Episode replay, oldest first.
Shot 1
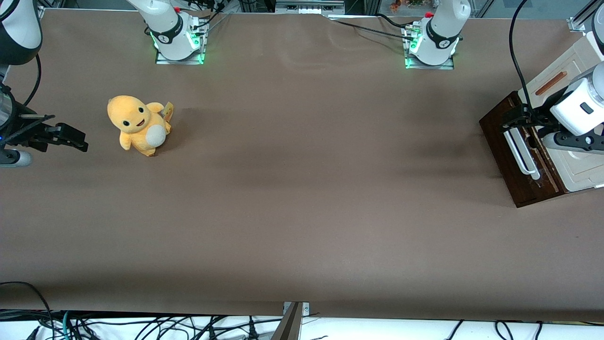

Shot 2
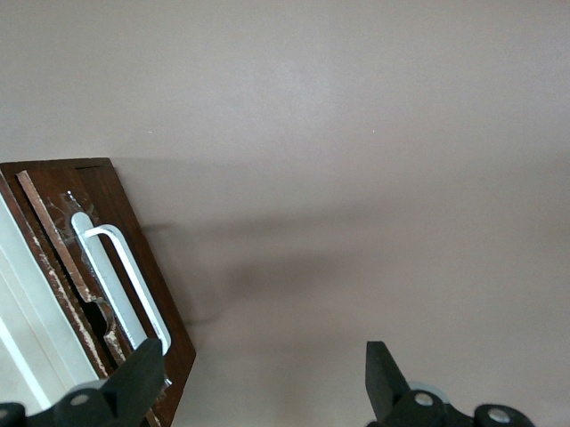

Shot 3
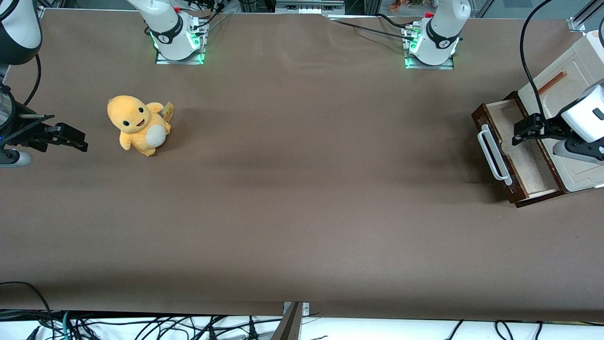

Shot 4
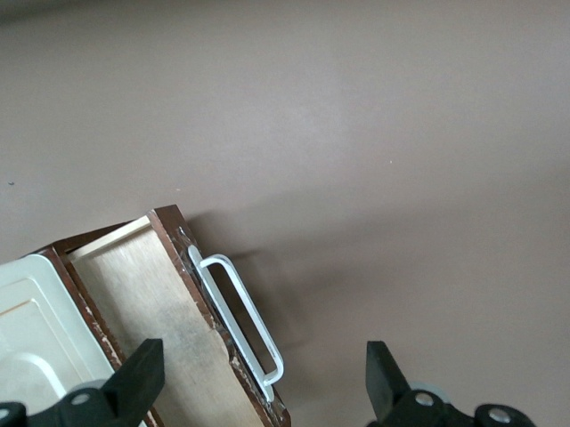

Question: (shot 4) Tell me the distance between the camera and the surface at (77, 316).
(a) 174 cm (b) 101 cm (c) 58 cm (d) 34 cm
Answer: (d) 34 cm

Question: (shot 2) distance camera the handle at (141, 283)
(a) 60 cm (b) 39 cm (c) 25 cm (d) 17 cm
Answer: (b) 39 cm

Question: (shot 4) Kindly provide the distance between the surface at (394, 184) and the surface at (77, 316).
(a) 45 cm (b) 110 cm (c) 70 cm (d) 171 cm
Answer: (a) 45 cm

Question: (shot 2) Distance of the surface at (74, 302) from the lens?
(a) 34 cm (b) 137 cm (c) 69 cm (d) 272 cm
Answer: (a) 34 cm

